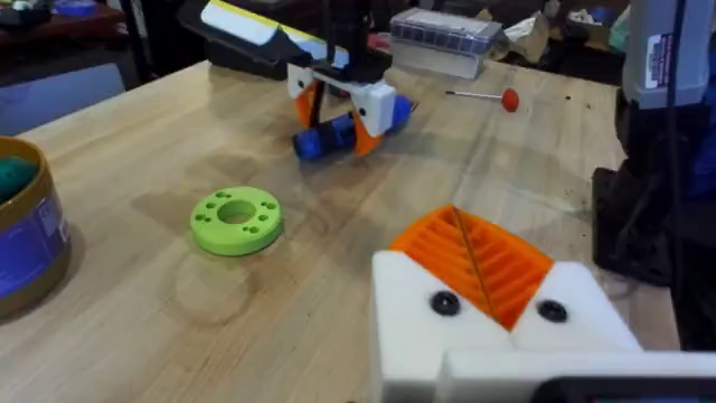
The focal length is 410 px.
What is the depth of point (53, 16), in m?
1.28
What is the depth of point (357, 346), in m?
0.32
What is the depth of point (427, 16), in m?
0.85
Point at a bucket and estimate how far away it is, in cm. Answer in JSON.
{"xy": [34, 225], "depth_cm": 29.9}
